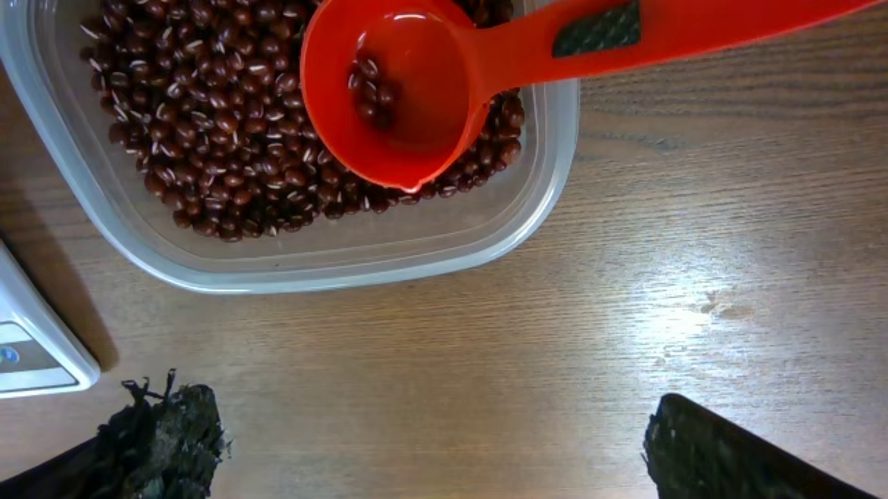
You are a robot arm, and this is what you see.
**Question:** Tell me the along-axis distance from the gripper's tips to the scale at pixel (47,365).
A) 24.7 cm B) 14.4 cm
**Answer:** B

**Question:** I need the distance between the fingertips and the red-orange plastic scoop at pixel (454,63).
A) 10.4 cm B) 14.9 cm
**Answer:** A

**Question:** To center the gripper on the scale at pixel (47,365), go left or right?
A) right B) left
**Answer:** B

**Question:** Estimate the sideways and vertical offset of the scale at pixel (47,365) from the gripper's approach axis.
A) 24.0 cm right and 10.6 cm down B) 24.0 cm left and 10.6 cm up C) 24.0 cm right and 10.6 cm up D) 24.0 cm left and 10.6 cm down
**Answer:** D

